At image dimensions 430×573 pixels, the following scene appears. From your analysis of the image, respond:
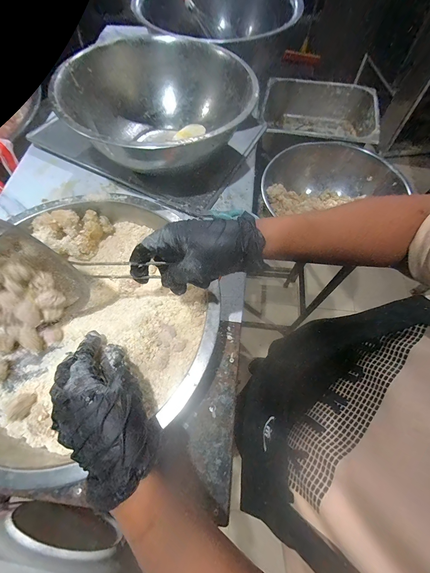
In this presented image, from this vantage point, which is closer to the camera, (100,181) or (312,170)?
(100,181)

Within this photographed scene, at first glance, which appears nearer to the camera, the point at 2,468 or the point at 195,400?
the point at 2,468

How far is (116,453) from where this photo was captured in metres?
0.21

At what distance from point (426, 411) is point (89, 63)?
0.70 metres

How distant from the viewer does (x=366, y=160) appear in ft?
1.95

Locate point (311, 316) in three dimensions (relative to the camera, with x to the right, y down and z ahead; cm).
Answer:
(55.6, 17.5, 143.2)

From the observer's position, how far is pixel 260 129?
0.57 metres

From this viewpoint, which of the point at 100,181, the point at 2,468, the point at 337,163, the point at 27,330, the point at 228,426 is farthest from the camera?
the point at 337,163

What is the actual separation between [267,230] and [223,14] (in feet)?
2.77

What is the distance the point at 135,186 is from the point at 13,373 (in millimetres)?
383

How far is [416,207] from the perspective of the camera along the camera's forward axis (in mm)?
260

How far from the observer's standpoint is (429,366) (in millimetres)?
183

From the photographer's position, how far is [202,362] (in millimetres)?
293

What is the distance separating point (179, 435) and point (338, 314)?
128.6 cm

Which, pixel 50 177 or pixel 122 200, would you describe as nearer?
pixel 122 200

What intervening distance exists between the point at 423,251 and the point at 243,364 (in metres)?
1.06

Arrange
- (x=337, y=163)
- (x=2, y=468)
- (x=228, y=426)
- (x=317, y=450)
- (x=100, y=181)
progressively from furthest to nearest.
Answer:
1. (x=337, y=163)
2. (x=100, y=181)
3. (x=228, y=426)
4. (x=2, y=468)
5. (x=317, y=450)

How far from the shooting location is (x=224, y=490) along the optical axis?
302mm

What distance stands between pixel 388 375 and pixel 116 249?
0.41m

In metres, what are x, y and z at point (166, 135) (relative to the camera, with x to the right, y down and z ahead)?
(-0.114, -0.351, 0.577)

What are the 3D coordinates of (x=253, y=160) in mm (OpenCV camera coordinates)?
(84, -275, 543)

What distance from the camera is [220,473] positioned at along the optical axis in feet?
1.02

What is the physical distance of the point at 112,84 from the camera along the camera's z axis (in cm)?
51.1
